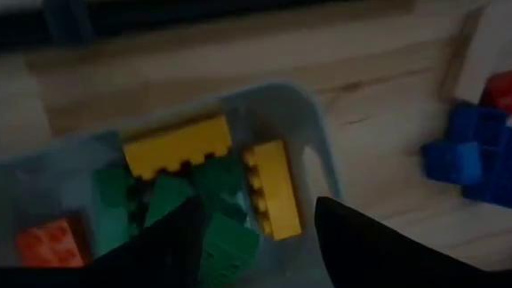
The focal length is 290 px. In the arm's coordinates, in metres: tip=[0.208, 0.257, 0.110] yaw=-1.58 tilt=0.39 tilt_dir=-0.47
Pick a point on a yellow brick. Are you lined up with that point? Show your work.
Yellow brick: pixel (264, 156)
Going straight down, the gripper lands at: (231, 190)
Offset right in the picture ~ 0.020 m
Offset up in the picture ~ 0.022 m
Picture right, in the arm's axes = (cos(yaw), sin(yaw)) = (cos(-1.58), sin(-1.58)) = (-0.009, -1.000)
Picture up, in the arm's axes = (-sin(yaw), cos(yaw)) = (1.000, -0.009)
Move = offset right * picture right + offset up * picture up = 0.020 * (-0.009, -1.000) + 0.022 * (1.000, -0.009) = (0.022, -0.020) m
Target = tip + move = (0.208, 0.257) + (0.022, -0.020) = (0.230, 0.237) m
Distance to move = sqrt(0.022**2 + (-0.020)**2) = 0.030 m
Lined up (within 0.02 m)? 0.030 >= 0.02, so no
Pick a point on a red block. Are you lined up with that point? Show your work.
Red block: pixel (503, 84)
Going straight down, the gripper lands at: (231, 190)
Offset right in the picture ~ 0.224 m
Offset up in the picture ~ 0.081 m
Picture right, in the arm's axes = (cos(yaw), sin(yaw)) = (cos(-1.58), sin(-1.58)) = (-0.009, -1.000)
Picture up, in the arm's axes = (-sin(yaw), cos(yaw)) = (1.000, -0.009)
Move = offset right * picture right + offset up * picture up = 0.224 * (-0.009, -1.000) + 0.081 * (1.000, -0.009) = (0.079, -0.225) m
Target = tip + move = (0.208, 0.257) + (0.079, -0.225) = (0.287, 0.032) m
Distance to move = sqrt(0.079**2 + (-0.225)**2) = 0.238 m
Lined up (within 0.02 m)? 0.238 >= 0.02, so no
